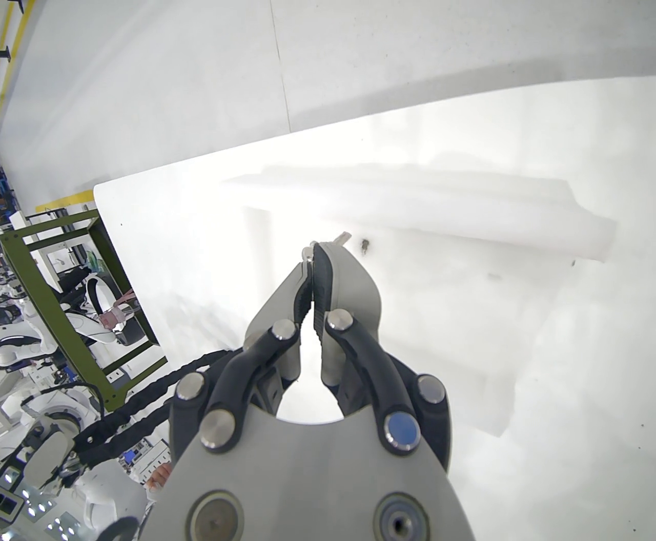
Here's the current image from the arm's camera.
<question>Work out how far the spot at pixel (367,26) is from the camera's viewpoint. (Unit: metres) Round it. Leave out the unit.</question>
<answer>0.61</answer>
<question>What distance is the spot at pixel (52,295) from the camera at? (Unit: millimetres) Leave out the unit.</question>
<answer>743</answer>
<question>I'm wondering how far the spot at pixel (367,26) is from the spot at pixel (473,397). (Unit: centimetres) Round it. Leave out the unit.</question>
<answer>86</answer>
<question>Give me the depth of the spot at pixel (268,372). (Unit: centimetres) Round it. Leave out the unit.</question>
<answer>8</answer>
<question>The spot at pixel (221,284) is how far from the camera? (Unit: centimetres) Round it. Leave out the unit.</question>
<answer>37</answer>
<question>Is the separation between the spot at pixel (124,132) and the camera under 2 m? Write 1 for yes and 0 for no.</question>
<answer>1</answer>
